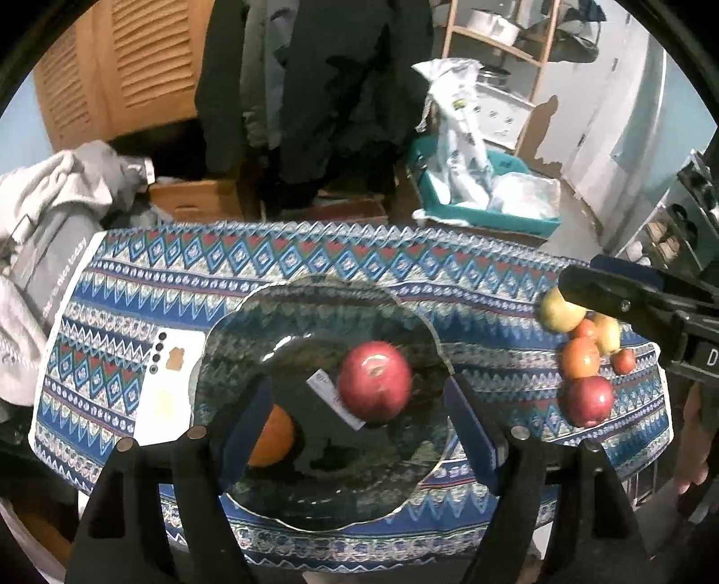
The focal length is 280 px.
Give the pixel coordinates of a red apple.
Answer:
(589, 401)

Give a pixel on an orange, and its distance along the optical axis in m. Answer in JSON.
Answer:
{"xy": [275, 439], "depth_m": 0.200}

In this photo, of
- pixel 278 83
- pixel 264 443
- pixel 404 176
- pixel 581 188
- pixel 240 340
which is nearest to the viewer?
pixel 264 443

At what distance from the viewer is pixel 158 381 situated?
24.4 cm

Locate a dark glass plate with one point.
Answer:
(268, 324)

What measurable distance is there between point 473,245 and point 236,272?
330 mm

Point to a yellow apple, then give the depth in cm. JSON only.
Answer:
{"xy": [556, 312], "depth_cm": 31.1}

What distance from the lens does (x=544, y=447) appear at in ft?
0.203

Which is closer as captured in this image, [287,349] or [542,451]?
[542,451]

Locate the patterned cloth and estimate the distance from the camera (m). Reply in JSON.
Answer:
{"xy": [315, 259], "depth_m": 0.347}

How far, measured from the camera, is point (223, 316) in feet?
1.006

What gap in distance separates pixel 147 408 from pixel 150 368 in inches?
1.89

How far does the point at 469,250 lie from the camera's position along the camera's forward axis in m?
0.368

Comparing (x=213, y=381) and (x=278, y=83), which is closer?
(x=213, y=381)

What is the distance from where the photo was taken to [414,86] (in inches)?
15.64

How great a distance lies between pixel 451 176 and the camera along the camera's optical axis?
1.698 feet

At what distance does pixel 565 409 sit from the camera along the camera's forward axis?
0.903ft

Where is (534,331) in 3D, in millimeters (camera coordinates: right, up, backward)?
(253, -41, -337)

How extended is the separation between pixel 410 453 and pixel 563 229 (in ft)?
4.781

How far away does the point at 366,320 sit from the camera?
0.925ft

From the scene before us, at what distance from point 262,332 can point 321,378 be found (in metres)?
0.087

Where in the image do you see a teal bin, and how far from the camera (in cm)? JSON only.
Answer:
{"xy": [485, 188], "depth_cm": 53.1}

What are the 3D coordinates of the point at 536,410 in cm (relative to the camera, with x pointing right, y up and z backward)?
(22.4, -13.4, -27.4)
